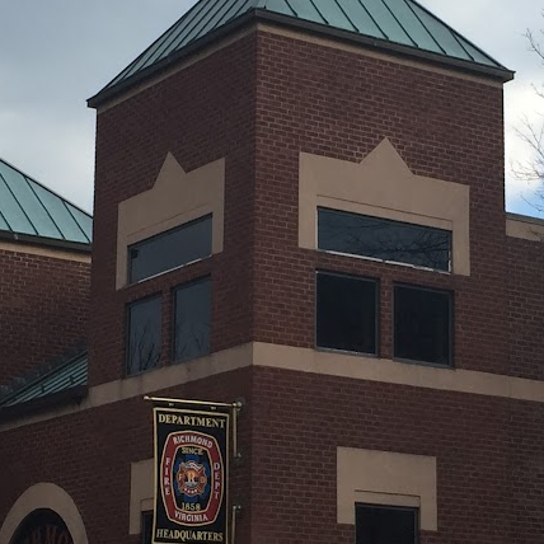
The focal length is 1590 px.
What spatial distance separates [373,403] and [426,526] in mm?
1818

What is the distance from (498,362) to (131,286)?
5.50 m

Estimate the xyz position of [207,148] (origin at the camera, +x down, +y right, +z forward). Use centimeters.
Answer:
(-175, -91, 2256)

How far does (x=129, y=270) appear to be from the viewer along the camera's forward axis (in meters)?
23.9

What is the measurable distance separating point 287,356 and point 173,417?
1.79m

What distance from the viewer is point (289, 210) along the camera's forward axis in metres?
21.5

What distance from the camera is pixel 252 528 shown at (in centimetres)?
2008

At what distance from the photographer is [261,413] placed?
67.3 feet

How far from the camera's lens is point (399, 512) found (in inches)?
846

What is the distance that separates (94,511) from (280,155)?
6054 millimetres

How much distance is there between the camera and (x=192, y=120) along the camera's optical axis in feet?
75.6

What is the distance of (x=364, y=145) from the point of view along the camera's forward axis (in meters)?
22.3

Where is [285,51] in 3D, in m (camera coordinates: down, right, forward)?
(-3.02, 0.18, 22.04)

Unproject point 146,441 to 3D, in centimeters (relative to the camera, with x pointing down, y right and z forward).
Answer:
(241, -178, 2253)

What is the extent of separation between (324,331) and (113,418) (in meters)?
3.81

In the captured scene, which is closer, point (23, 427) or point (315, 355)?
point (315, 355)

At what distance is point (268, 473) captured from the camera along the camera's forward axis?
66.8ft

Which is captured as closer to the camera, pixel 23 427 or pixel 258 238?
pixel 258 238

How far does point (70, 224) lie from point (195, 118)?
784 cm

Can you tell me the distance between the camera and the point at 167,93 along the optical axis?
934 inches
